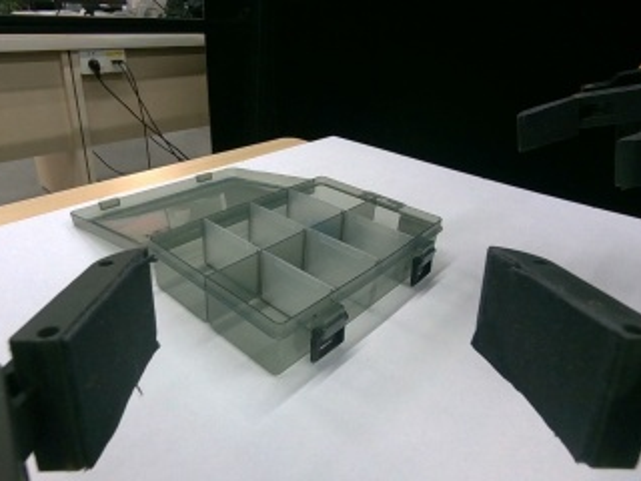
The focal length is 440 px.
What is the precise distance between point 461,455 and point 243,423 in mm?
110

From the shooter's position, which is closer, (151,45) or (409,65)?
(409,65)

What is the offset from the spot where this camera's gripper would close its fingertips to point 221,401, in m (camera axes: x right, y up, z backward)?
(-0.054, -0.081, -0.119)

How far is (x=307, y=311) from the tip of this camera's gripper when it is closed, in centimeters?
13.5

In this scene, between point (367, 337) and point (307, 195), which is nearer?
point (367, 337)

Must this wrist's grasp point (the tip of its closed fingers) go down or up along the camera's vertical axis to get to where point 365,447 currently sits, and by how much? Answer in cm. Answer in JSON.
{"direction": "down", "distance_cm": 9.6}

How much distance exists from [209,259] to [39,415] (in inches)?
10.77

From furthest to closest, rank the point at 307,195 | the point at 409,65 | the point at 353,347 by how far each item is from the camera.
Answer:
the point at 409,65 > the point at 307,195 > the point at 353,347

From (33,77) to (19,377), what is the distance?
1432 millimetres

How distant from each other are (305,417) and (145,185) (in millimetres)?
411

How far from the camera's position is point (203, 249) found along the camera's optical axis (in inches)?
13.17

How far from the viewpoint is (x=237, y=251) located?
0.312m

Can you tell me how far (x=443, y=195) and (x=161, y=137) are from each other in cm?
123.1

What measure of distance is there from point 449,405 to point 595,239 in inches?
12.45

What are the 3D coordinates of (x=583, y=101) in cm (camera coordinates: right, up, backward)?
(16.1, 8.6, -28.0)

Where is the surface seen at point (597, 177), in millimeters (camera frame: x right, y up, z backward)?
(485, 111, -805)

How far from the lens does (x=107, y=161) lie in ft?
4.707

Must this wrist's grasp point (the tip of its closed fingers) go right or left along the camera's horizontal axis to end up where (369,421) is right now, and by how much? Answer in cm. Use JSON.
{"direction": "right", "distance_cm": 2.6}

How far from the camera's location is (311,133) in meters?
1.209

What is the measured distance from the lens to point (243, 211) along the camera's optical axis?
36.0 centimetres

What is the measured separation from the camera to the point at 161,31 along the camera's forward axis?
4.327 ft

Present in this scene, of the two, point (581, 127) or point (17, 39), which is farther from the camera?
point (17, 39)

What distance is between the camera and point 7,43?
1.065 meters

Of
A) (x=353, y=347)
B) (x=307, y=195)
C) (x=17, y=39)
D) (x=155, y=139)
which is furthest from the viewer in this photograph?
(x=155, y=139)

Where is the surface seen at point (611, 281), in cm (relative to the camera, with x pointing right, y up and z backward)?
(24.7, -3.5, -39.1)

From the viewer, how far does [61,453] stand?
2.64 inches

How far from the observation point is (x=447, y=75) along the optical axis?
0.924 meters
